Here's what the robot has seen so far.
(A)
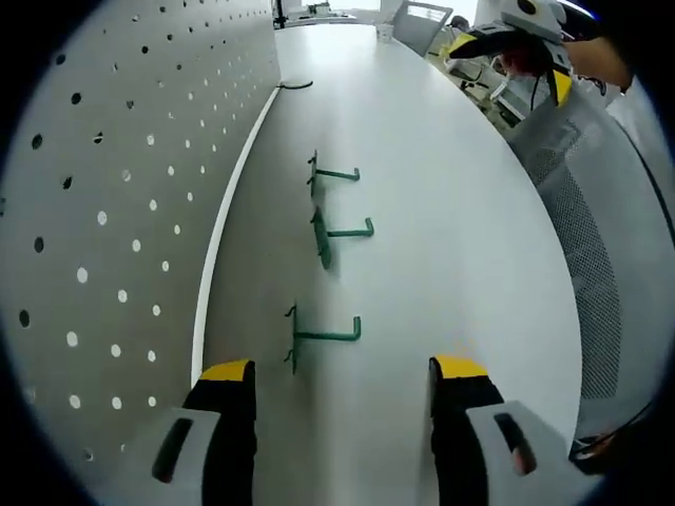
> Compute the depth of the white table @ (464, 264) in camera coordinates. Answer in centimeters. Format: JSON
{"estimate_cm": 15.4}
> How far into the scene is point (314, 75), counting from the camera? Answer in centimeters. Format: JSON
{"estimate_cm": 31.2}
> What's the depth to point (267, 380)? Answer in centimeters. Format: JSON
{"estimate_cm": 12.1}
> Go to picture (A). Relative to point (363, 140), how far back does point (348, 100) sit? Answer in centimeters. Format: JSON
{"estimate_cm": 4.4}
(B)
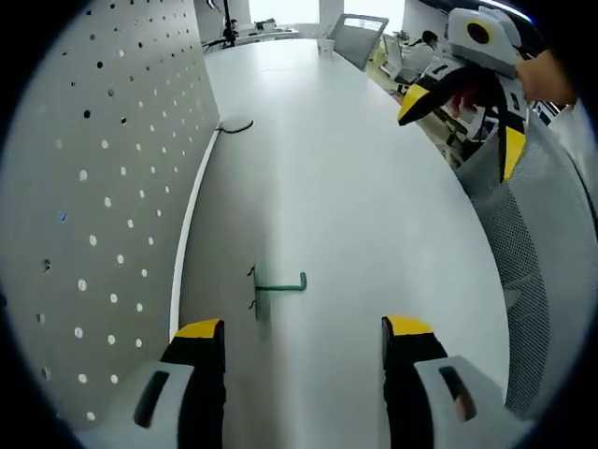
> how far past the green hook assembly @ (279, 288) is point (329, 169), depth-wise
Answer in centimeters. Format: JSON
{"estimate_cm": 6.7}
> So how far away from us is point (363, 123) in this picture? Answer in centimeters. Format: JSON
{"estimate_cm": 27.7}
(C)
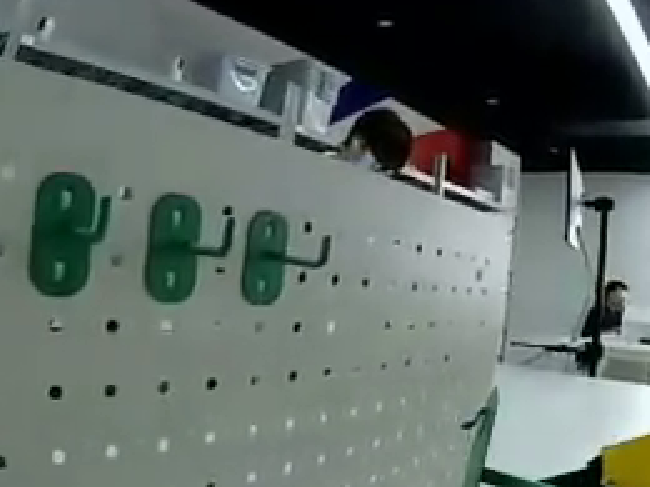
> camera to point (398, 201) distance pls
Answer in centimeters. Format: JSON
{"estimate_cm": 33.1}
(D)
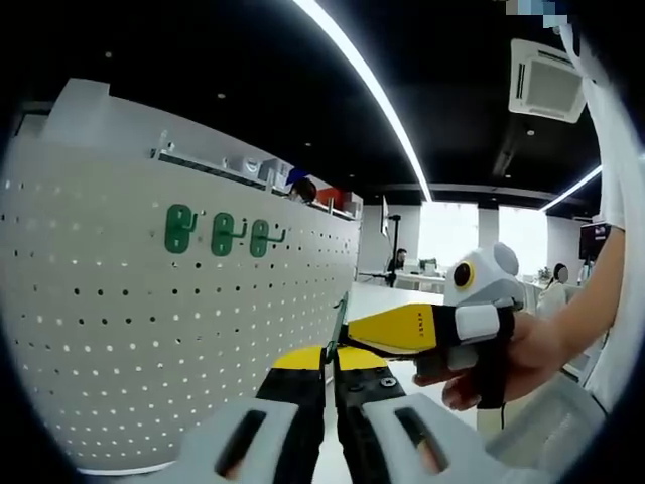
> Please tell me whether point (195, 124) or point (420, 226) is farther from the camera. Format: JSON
{"estimate": "point (420, 226)"}
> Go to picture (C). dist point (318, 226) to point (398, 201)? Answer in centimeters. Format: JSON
{"estimate_cm": 7.2}
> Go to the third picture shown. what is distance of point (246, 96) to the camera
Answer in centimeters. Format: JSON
{"estimate_cm": 270.4}
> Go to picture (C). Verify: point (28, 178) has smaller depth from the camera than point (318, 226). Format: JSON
{"estimate": true}
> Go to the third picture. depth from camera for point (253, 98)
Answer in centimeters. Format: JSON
{"estimate_cm": 275.1}
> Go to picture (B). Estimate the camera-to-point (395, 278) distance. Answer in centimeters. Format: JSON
{"estimate_cm": 15.7}
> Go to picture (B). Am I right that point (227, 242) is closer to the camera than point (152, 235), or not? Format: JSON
{"estimate": false}
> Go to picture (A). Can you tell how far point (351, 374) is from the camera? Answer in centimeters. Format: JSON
{"estimate_cm": 12.4}
